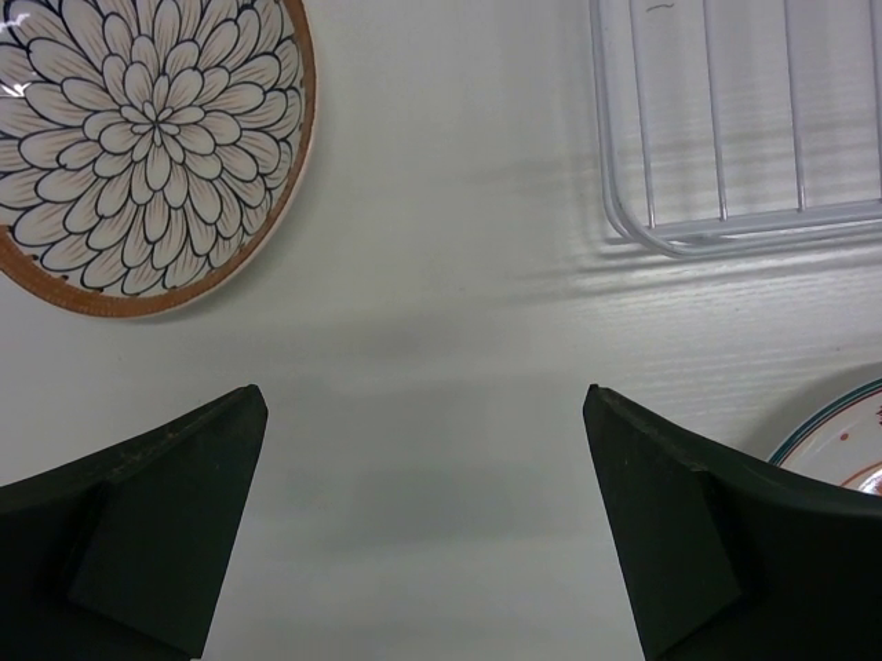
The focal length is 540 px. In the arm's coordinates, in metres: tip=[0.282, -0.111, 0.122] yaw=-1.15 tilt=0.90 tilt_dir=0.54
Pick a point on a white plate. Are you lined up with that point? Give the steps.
White plate: pixel (834, 448)
Going straight down, the gripper lands at: (466, 374)
Error right in the picture: about 0.164 m
Error up in the picture: about -0.032 m
Picture right, in the arm's axes = (cos(yaw), sin(yaw)) = (cos(-1.15), sin(-1.15)) = (0.408, -0.913)
Picture up, in the arm's axes = (-sin(yaw), cos(yaw)) = (0.913, 0.408)
Move = error right * picture right + error up * picture up = 0.164 * (0.408, -0.913) + (-0.032) * (0.913, 0.408) = (0.038, -0.163) m
Target = tip + move = (0.282, -0.111) + (0.038, -0.163) = (0.320, -0.274) m
Length of the move = sqrt(0.038^2 + (-0.163)^2) = 0.167 m
Lined up (within 0.02 m)? 0.167 >= 0.02, so no
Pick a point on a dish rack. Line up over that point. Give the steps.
Dish rack: pixel (739, 106)
Going straight down, the gripper lands at: (466, 374)
Error right in the picture: about 0.127 m
Error up in the picture: about 0.122 m
Picture right, in the arm's axes = (cos(yaw), sin(yaw)) = (cos(-1.15), sin(-1.15)) = (0.408, -0.913)
Picture up, in the arm's axes = (-sin(yaw), cos(yaw)) = (0.913, 0.408)
Move = error right * picture right + error up * picture up = 0.127 * (0.408, -0.913) + 0.122 * (0.913, 0.408) = (0.163, -0.066) m
Target = tip + move = (0.282, -0.111) + (0.163, -0.066) = (0.445, -0.177) m
Length of the move = sqrt(0.163^2 + (-0.066)^2) = 0.176 m
Lined up before moving (within 0.02 m)? 0.176 >= 0.02, so no
